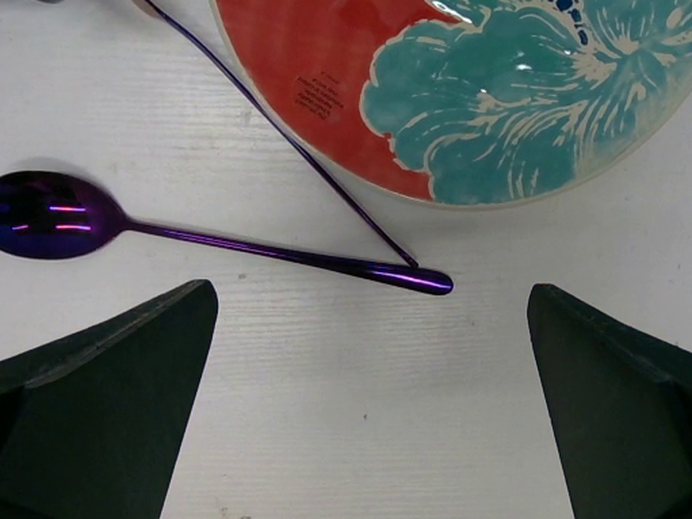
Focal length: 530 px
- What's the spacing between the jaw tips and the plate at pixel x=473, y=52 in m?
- 0.128 m
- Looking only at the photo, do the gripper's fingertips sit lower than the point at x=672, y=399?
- no
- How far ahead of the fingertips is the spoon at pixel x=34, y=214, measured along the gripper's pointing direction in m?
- 0.061 m
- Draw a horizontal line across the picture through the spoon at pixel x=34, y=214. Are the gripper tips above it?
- no
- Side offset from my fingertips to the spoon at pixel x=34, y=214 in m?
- left by 0.143 m
